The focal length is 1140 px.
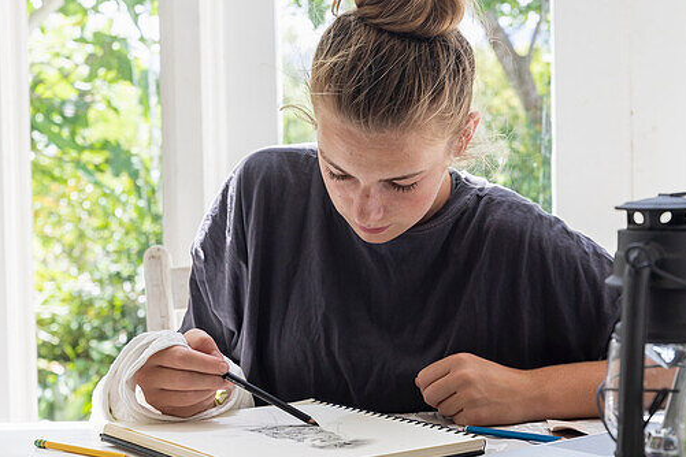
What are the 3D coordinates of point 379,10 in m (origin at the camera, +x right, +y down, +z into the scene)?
(0.05, -0.29, 1.53)

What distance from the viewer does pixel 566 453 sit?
1025mm

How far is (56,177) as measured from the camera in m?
2.24

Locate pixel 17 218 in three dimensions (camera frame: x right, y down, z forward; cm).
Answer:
(-59, -2, 219)

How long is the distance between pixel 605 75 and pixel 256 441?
1205 millimetres

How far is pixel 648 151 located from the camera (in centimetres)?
205

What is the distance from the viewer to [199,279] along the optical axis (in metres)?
1.72

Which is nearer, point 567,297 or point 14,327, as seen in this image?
point 567,297

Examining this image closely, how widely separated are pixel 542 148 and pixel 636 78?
21cm

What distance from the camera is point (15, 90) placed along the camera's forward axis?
219 cm

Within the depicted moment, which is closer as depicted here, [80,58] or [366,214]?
[366,214]

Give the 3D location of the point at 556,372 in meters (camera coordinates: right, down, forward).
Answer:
(0.24, 0.16, 1.27)

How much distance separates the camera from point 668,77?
2037mm

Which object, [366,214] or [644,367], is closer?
[644,367]

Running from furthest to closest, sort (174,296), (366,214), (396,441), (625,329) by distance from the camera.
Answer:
1. (174,296)
2. (366,214)
3. (396,441)
4. (625,329)

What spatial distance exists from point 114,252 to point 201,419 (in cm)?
106

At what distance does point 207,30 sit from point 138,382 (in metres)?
1.05

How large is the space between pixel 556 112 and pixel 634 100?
0.48ft

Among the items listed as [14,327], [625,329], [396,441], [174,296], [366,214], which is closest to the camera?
[625,329]

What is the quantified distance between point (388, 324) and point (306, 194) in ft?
0.76

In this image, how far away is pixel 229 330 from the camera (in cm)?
171

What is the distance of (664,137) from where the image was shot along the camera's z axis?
2042 millimetres

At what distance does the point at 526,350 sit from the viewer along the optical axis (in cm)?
157
